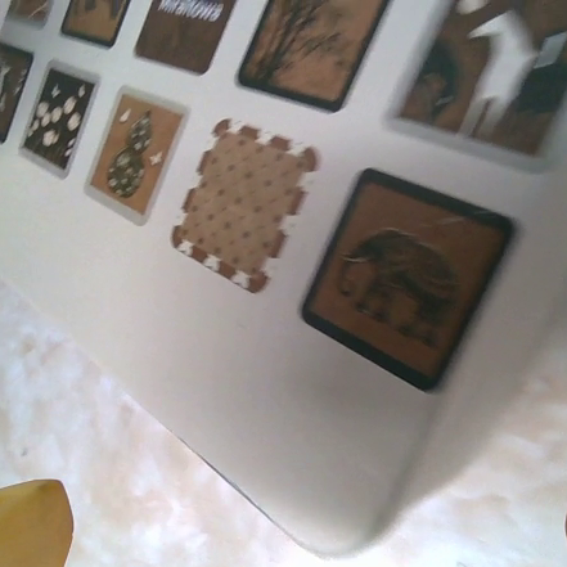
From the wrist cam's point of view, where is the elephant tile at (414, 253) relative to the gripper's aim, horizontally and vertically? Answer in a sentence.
Before approaching the elephant tile at (414, 253), the arm must first move 2.1 centimetres to the right and 3.7 centimetres up.
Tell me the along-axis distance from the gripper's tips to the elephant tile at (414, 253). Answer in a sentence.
To be level with the elephant tile at (414, 253), the gripper must still advance 3.5 centimetres.
